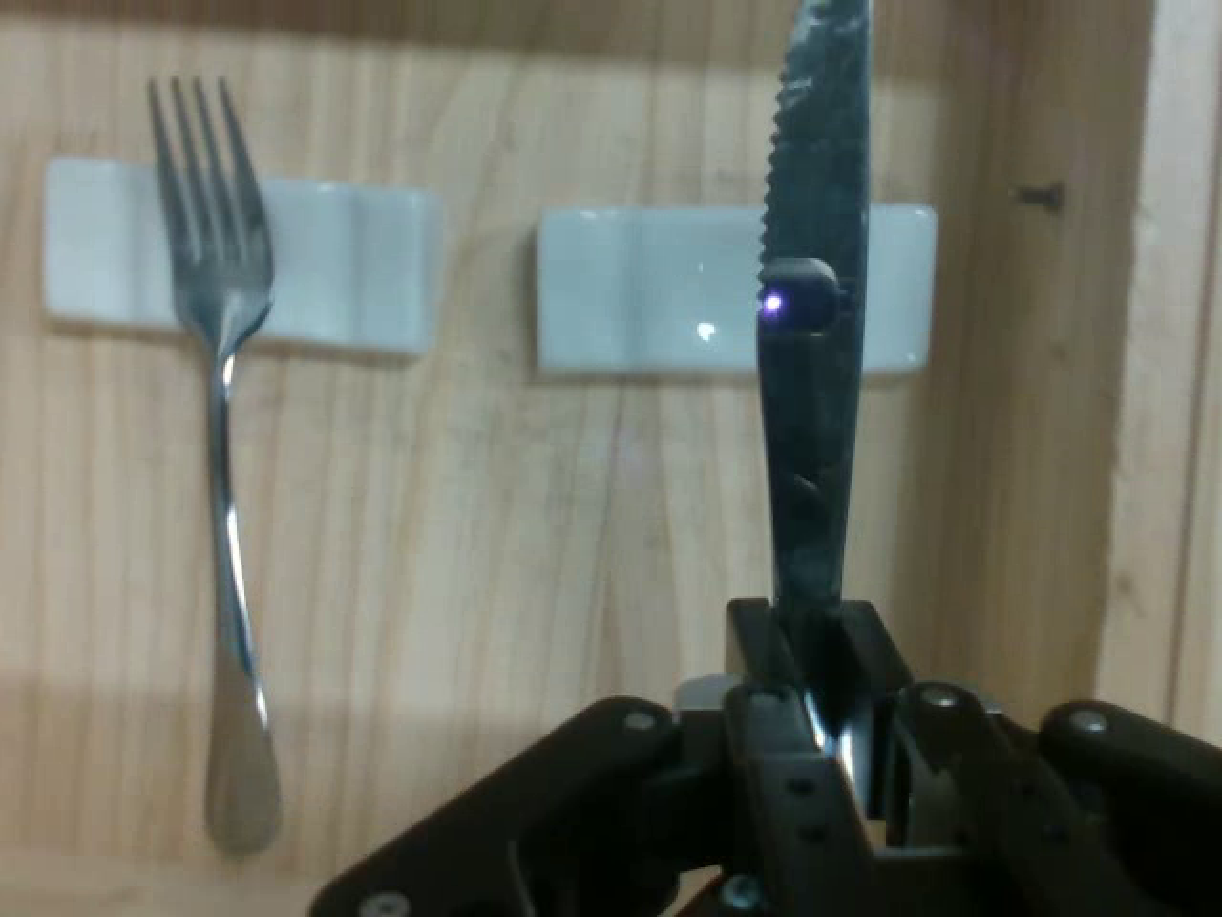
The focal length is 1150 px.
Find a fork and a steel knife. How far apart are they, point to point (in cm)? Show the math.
Fork: at (220, 478), depth ≈ 33.4 cm
Steel knife: at (820, 327), depth ≈ 16.1 cm
Offset in the image plane ≈ 14.4 cm
Depth offset = 33.4 - 16.1 = 17.3 cm
Straight-line distance = √(offset in the image plane² + depth offset²) = √(14.4² + 17.3²) = 22.5 cm
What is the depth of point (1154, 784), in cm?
12.4
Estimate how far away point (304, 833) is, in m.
0.335
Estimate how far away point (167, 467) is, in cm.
33.6
